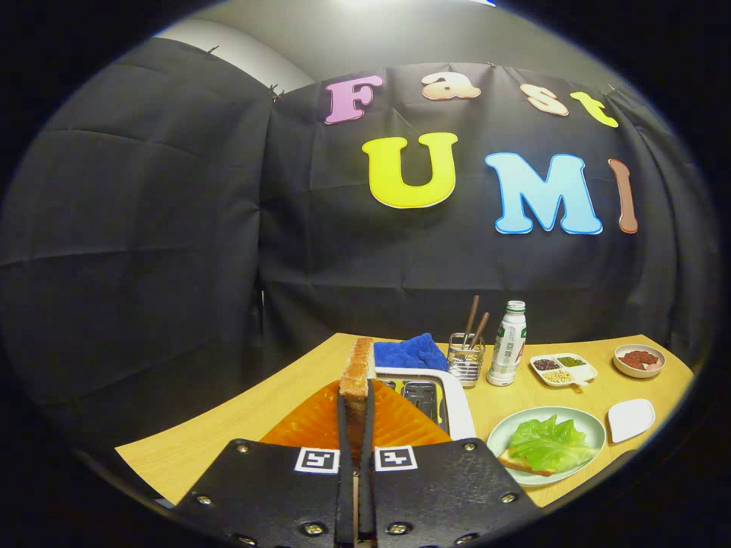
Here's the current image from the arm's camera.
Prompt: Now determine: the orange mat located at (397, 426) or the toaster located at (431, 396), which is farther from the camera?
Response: the toaster

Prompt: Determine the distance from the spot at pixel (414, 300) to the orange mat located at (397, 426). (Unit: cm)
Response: 68.5 cm

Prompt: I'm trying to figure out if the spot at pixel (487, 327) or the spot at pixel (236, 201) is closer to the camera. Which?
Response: the spot at pixel (487, 327)

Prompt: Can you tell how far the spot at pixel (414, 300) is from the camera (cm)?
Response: 75.6 cm

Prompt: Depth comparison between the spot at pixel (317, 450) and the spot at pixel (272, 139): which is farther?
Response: the spot at pixel (272, 139)

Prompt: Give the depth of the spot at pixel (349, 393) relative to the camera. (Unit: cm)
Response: 11.1 cm

